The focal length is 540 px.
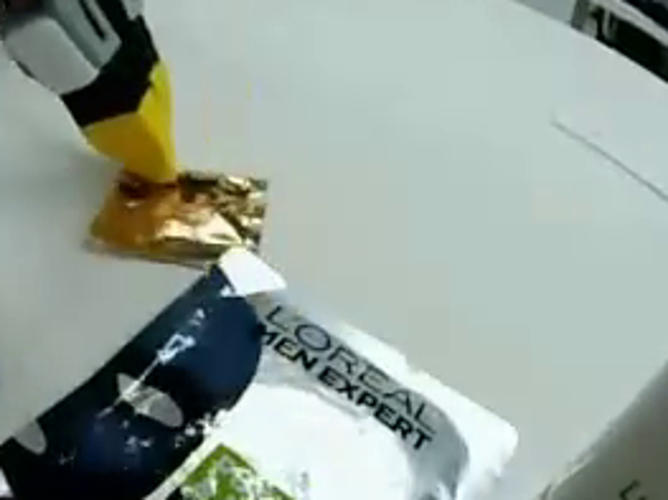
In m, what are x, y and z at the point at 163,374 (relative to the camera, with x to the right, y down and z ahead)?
(-0.049, 0.036, 0.148)

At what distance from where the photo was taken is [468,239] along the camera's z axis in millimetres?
247

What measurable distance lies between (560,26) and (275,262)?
865 millimetres

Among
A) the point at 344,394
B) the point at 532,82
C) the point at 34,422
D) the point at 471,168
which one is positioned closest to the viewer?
the point at 34,422

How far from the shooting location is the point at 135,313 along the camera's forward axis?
6.63 inches

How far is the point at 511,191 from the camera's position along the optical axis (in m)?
0.297

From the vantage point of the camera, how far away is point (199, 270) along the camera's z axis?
191 mm

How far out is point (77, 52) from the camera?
0.491ft

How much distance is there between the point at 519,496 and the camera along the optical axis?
15.2cm

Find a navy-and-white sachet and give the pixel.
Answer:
(229, 420)

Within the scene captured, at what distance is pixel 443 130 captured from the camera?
0.334 meters

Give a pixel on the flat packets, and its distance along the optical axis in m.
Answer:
[331, 420], 0.152 m

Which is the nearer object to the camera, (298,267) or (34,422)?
(34,422)

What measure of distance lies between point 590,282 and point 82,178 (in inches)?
9.76

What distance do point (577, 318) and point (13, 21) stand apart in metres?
0.247

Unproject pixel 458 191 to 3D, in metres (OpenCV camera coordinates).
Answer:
(0.067, -0.031, 0.280)

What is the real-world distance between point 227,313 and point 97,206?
0.080m

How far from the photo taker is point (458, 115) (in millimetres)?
361
